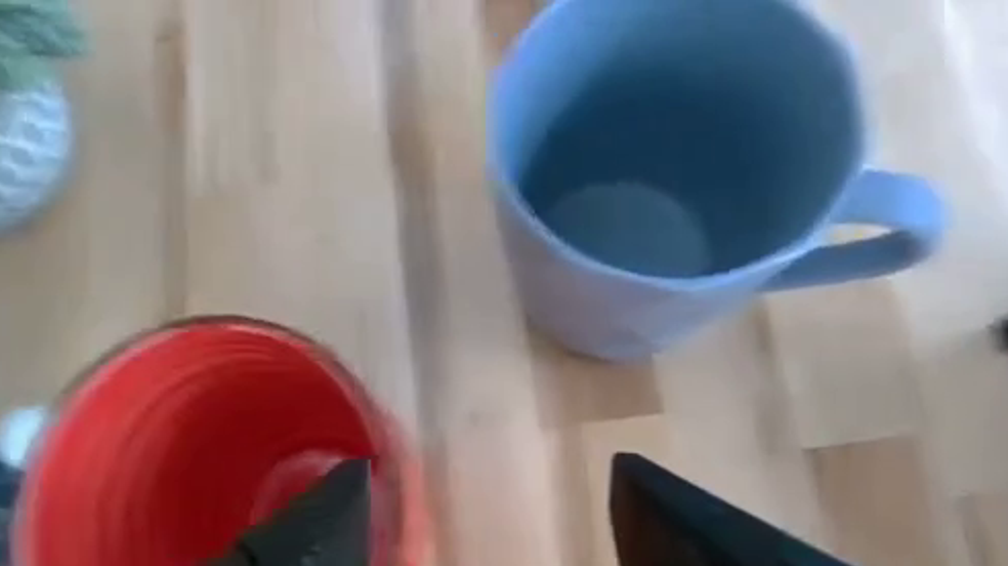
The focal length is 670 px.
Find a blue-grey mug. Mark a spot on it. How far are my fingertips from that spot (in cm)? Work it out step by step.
Where the fingertips would meet: pixel (497, 484), depth ≈ 10.9 cm
Blue-grey mug: pixel (677, 130), depth ≈ 21.0 cm
Forward = object depth - fingertip depth = 21.0 - 10.9 = 10.1 cm
Right of the fingertips ≈ 6.7 cm
Down from the fingertips ≈ -9.5 cm
Total distance = √(forward² + right² + down²) = √(10.1² + 6.7² + (-9.5)²) = 15.4 cm
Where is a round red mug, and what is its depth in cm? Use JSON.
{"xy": [203, 423], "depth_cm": 18.6}
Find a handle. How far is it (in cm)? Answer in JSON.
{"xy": [892, 197], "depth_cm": 16.1}
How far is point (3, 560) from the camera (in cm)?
24.6
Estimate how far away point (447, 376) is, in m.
0.249
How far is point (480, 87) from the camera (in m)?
0.277
